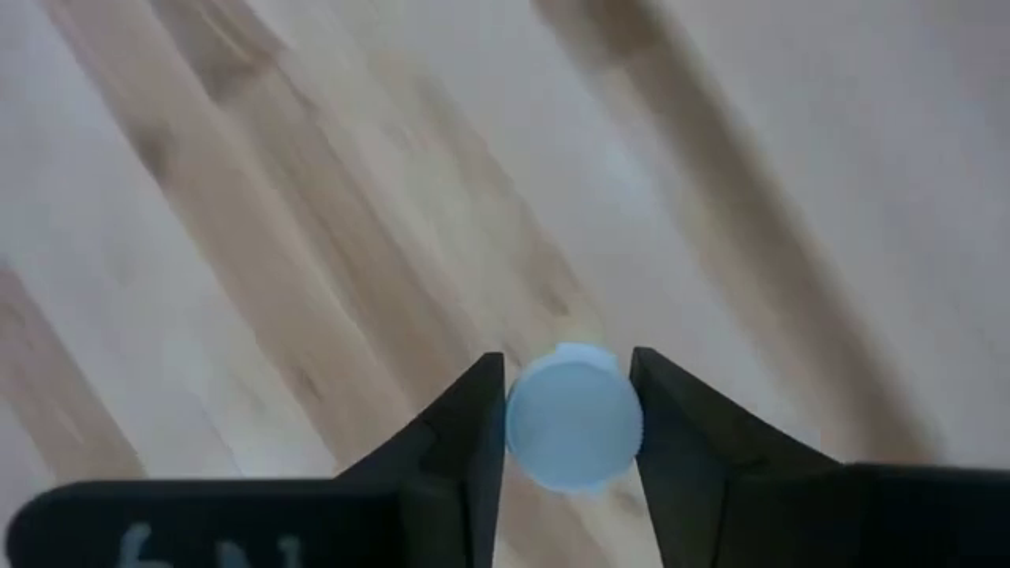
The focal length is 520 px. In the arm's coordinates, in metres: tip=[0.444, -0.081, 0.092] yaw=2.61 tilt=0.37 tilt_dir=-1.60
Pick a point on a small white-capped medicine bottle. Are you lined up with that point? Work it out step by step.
Small white-capped medicine bottle: pixel (575, 417)
Going straight down, the gripper lands at: (562, 373)
Gap right in the picture ~ 0.004 m
Gap up in the picture ~ -0.005 m
Picture right, in the arm's axes = (cos(yaw), sin(yaw)) = (cos(2.61), sin(2.61)) = (-0.862, 0.507)
Picture up, in the arm's axes = (-sin(yaw), cos(yaw)) = (-0.507, -0.862)
Move = gap right * picture right + gap up * picture up = 0.004 * (-0.862, 0.507) + (-0.005) * (-0.507, -0.862) = (-0.001, 0.006) m
Goal = tip + move = (0.444, -0.081) + (-0.001, 0.006) = (0.443, -0.075) m
Distance to move = sqrt((-0.001)**2 + 0.006**2) = 0.006 m
Lined up (within 0.02 m)? 0.006 < 0.02, so yes
